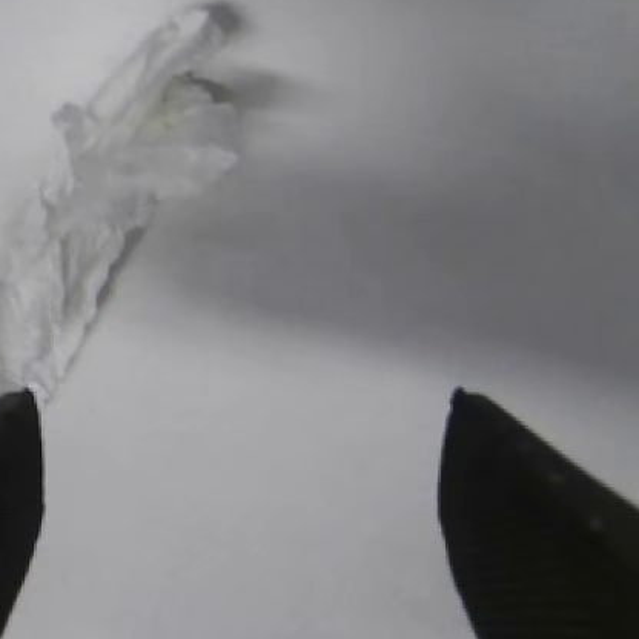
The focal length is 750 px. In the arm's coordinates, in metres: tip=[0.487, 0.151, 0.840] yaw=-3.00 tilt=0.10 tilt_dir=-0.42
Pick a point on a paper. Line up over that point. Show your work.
Paper: at (154, 135)
Spot straight below the gripper: (252, 317)
Gap right in the picture ~ -0.021 m
Gap up in the picture ~ 0.041 m
Picture right, in the arm's axes = (cos(yaw), sin(yaw)) = (cos(-3.00), sin(-3.00)) = (-0.990, -0.141)
Picture up, in the arm's axes = (-sin(yaw), cos(yaw)) = (0.141, -0.990)
Move = gap right * picture right + gap up * picture up = -0.021 * (-0.990, -0.141) + 0.041 * (0.141, -0.990) = (0.027, -0.038) m
New position = tip + move = (0.487, 0.151) + (0.027, -0.038) = (0.514, 0.113) m
Length of the move = sqrt(0.027**2 + (-0.038)**2) = 0.047 m
Lined up already (within 0.02 m)? 0.047 >= 0.02, so no
